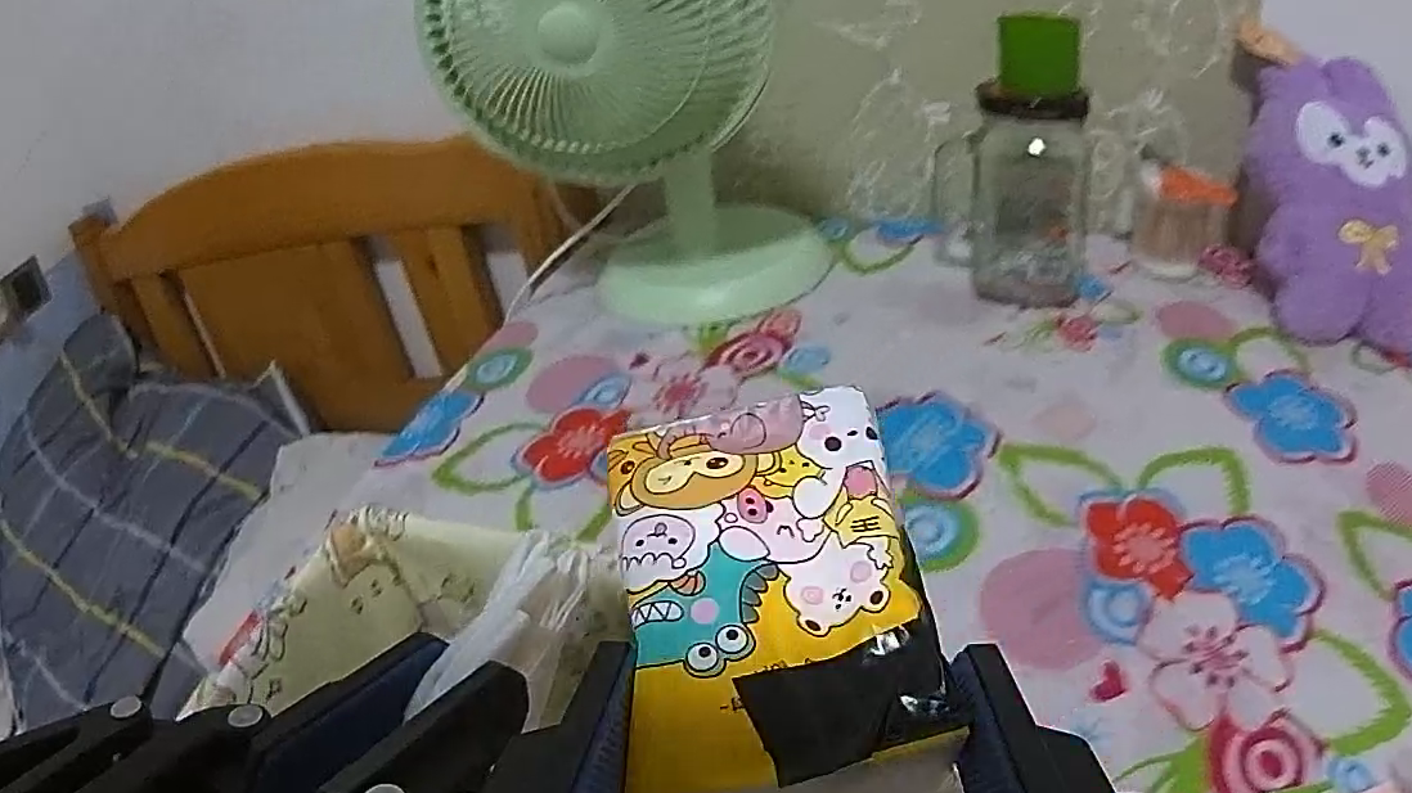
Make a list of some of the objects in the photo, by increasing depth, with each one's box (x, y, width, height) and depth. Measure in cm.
clear plastic bag: [405, 532, 185, 195], 16.2 cm
small glass jar: [1133, 159, 103, 120], 48.2 cm
wooden bed headboard: [71, 138, 490, 294], 79.5 cm

